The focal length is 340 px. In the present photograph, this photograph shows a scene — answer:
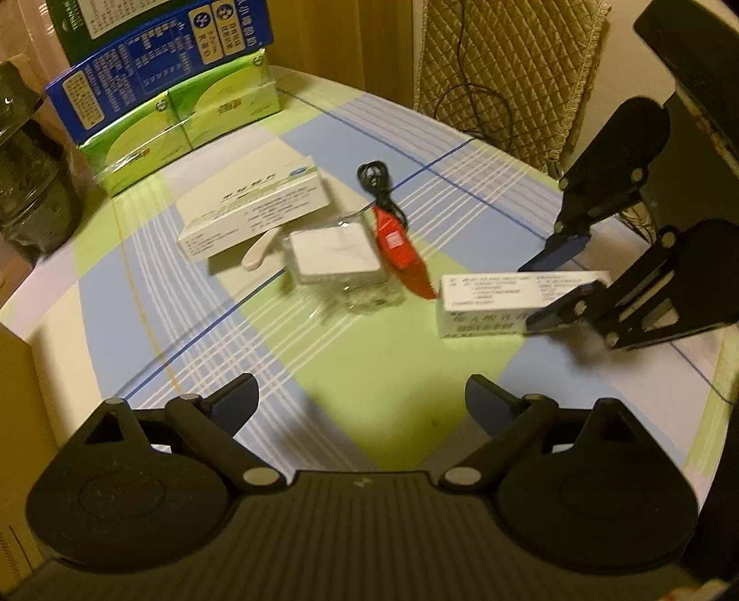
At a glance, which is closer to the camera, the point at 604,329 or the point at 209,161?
the point at 604,329

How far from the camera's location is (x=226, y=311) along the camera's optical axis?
10.12 inches

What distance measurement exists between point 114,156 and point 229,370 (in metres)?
0.33

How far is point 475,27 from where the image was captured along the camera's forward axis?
22.40 inches

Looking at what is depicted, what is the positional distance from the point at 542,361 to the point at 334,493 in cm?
20.4

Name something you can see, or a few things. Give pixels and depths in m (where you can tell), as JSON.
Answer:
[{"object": "dark jar", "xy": [27, 184]}, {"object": "table", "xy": [360, 370], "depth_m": 0.225}, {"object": "red packet", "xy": [404, 257], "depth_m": 0.226}, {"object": "blue carton", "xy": [153, 60], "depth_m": 0.274}, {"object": "coiled black cable", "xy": [377, 178]}, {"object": "clear-wrapped white pack", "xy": [334, 258]}]

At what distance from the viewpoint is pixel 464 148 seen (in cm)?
34.7

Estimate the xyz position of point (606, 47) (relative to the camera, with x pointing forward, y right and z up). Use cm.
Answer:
(43.3, 49.7, 50.4)

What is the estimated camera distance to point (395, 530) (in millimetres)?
46

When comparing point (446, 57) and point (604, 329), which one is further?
point (446, 57)

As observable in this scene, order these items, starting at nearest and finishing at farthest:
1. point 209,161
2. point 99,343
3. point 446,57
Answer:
point 99,343 < point 209,161 < point 446,57

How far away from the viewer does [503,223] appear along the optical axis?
0.28 m

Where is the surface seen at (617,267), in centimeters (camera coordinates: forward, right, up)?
(24.8, 22.7, 2.3)

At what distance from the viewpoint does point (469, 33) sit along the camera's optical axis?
58.8 centimetres

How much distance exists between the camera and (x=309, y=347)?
23.7cm

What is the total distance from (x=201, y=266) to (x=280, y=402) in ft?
0.48

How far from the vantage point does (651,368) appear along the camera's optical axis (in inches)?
7.62

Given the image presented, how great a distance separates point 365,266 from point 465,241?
0.10 m
